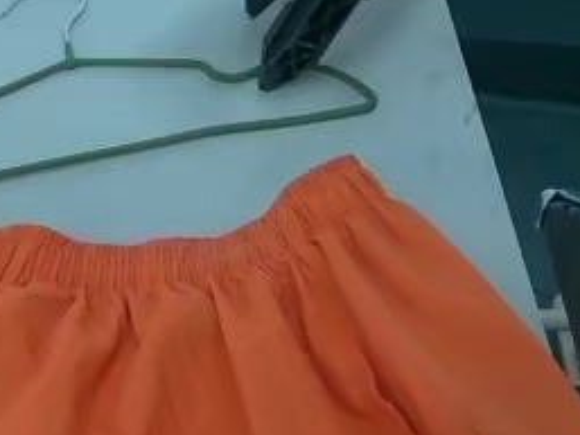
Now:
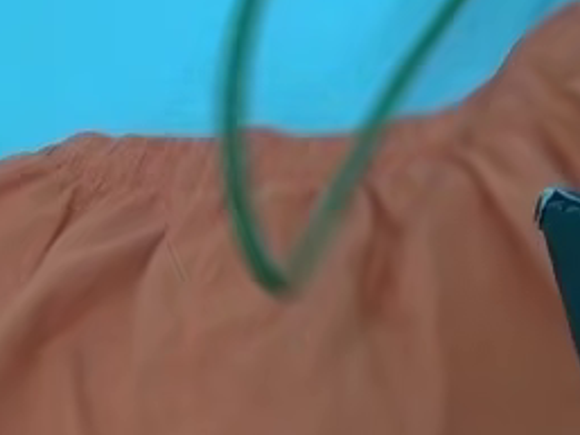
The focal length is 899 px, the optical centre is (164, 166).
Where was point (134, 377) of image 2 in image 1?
out of view
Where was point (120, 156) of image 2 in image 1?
out of view
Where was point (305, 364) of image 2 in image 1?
out of view
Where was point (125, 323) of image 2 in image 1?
out of view
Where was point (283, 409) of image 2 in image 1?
out of view
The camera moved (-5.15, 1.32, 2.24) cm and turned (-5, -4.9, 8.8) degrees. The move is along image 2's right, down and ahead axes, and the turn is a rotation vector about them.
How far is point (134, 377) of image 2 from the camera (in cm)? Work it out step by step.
In image 1: out of view, so can't triangulate
Depth by eye ≈ 30.0 cm
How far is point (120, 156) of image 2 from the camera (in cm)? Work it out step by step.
In image 1: out of view, so can't triangulate
Depth by eye ≈ 36.6 cm
